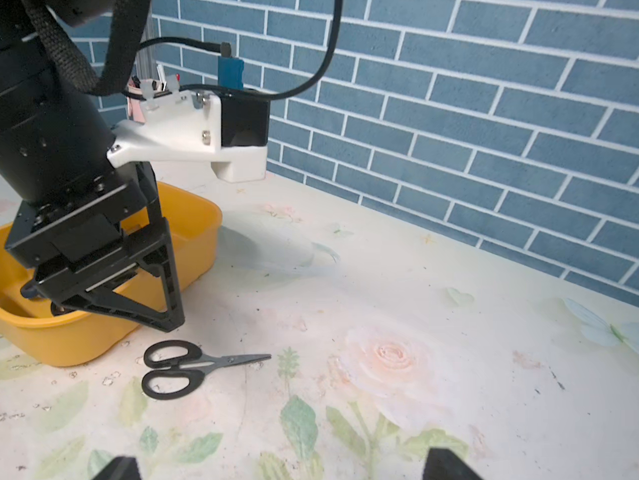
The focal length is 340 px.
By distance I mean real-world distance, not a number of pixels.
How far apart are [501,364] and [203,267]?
346 millimetres

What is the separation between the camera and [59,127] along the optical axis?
0.150 metres

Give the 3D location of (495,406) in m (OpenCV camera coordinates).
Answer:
(0.164, 0.149, 0.336)

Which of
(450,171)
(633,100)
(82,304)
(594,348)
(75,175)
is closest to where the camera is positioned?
(75,175)

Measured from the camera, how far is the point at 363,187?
2.234 ft

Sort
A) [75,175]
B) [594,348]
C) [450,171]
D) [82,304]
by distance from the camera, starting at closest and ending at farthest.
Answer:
[75,175] → [82,304] → [594,348] → [450,171]

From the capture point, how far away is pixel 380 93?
24.11 inches

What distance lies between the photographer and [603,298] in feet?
1.774

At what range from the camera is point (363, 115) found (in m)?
0.636

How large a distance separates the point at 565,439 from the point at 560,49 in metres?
0.433

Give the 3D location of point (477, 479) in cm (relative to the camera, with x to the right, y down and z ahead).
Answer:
(3.7, 5.4, 8.2)

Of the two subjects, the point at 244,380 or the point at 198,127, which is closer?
the point at 198,127

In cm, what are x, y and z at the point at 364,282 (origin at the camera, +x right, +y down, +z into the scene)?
(5.6, 5.4, 45.8)

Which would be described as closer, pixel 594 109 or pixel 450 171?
pixel 594 109

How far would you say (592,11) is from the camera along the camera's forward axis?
473mm

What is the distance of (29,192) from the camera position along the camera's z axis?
0.514ft

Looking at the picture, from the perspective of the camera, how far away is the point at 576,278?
1.918 feet

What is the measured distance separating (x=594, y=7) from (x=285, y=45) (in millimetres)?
432

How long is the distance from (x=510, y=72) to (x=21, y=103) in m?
0.569

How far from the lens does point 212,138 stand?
7.90 inches

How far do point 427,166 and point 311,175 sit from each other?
0.739 ft

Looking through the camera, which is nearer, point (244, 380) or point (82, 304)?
point (82, 304)

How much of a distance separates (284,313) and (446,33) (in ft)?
1.457
